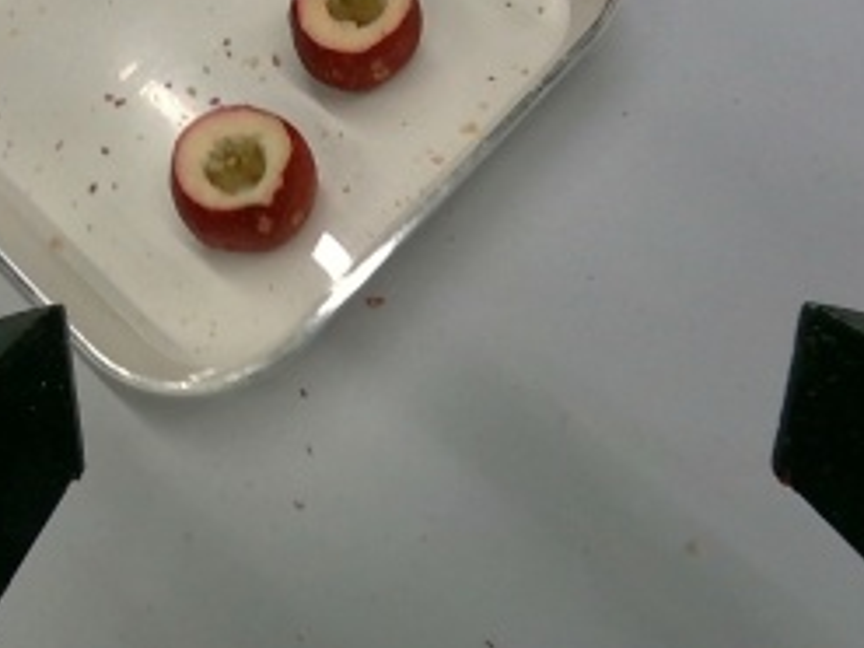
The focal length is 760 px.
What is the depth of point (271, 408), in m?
0.16
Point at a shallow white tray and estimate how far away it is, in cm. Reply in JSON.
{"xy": [50, 26], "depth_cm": 19.7}
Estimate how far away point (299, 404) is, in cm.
16.2
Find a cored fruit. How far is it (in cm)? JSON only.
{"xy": [246, 180], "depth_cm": 15.8}
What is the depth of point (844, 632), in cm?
13.8
